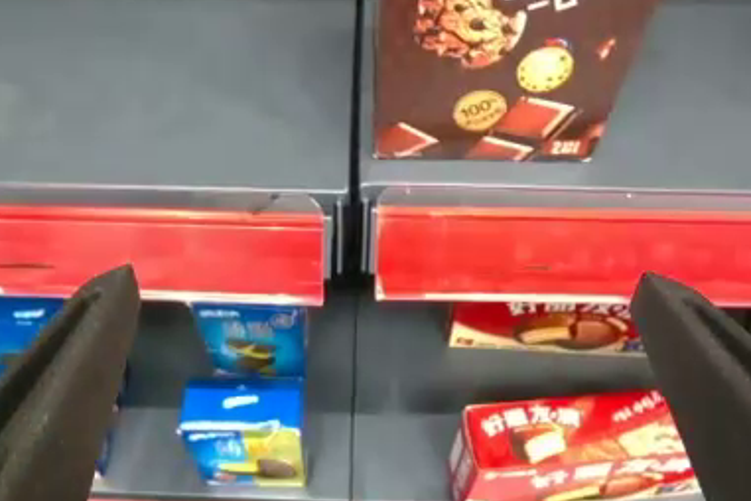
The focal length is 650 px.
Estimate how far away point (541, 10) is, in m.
0.21
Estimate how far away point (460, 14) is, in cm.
21.6
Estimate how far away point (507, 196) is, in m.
0.26
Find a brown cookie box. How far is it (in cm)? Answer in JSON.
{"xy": [517, 54], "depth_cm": 22.7}
